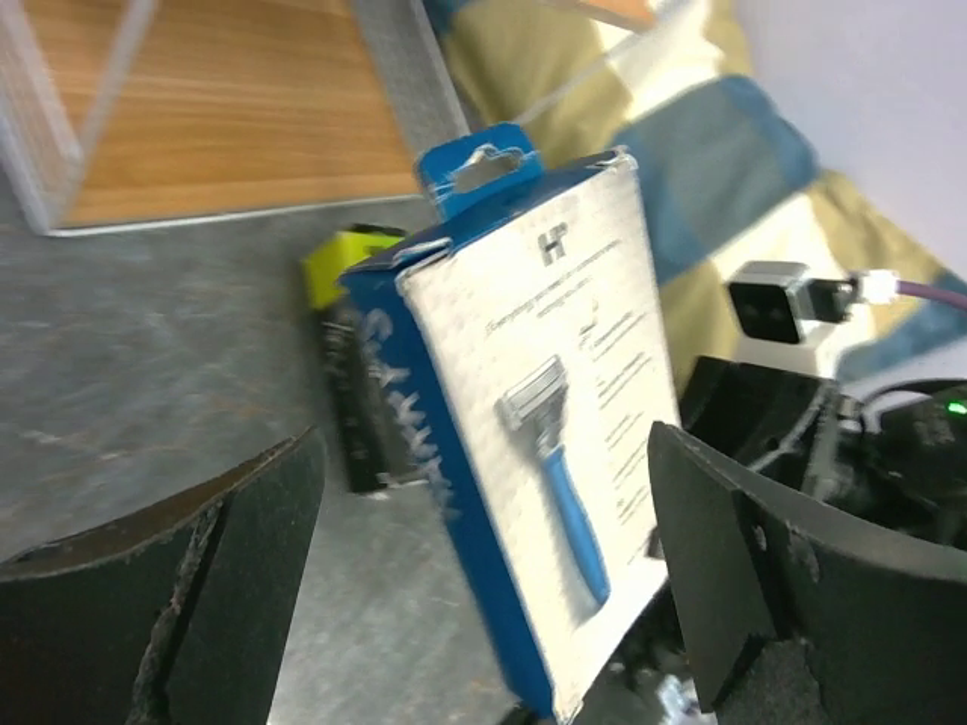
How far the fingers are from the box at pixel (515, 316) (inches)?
It's 2.1 in.
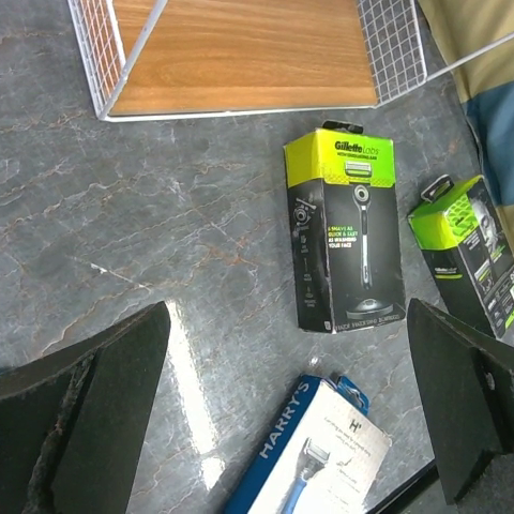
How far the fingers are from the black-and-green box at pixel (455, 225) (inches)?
It's 14.8 in.
